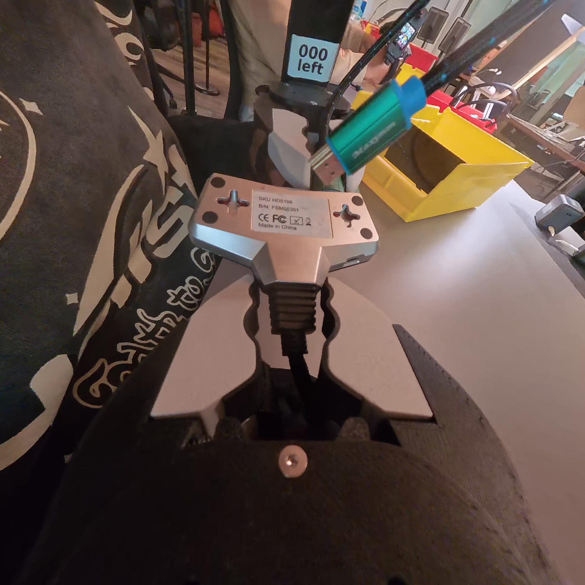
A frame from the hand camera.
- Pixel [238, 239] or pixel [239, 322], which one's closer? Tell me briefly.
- It looks like pixel [239, 322] is nearer.
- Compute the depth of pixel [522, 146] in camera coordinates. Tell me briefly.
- Roughly 216 cm.
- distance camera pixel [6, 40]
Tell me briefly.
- It's about 11 cm away.
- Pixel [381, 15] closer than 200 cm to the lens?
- No.
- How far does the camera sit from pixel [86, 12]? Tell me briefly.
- Close to 15 cm.
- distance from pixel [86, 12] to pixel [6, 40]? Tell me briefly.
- They're about 7 cm apart.
